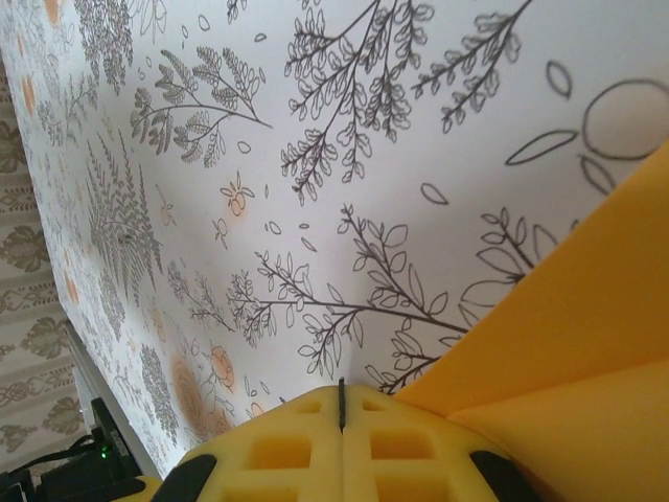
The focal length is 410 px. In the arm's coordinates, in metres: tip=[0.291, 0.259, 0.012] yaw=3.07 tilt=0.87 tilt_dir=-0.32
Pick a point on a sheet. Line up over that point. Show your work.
Sheet: pixel (291, 192)
Going straight down, the gripper lands at: (354, 399)
Gap right in the picture ≈ -0.019 m
Gap up in the picture ≈ 0.047 m
Picture right, in the arm's axes = (cos(yaw), sin(yaw)) = (cos(3.07), sin(3.07)) = (-0.997, 0.072)
Picture up, in the arm's axes = (-sin(yaw), cos(yaw)) = (-0.072, -0.997)
Move = gap right · picture right + gap up · picture up = -0.019 · (-0.997, 0.072) + 0.047 · (-0.072, -0.997) = (0.016, -0.048) m
Goal = tip + move = (0.291, 0.259) + (0.016, -0.048) = (0.307, 0.211) m
Length of the move = √(0.016² + (-0.048)²) = 0.051 m
Lined up before moving (within 0.02 m)? 0.051 ≥ 0.02, so no
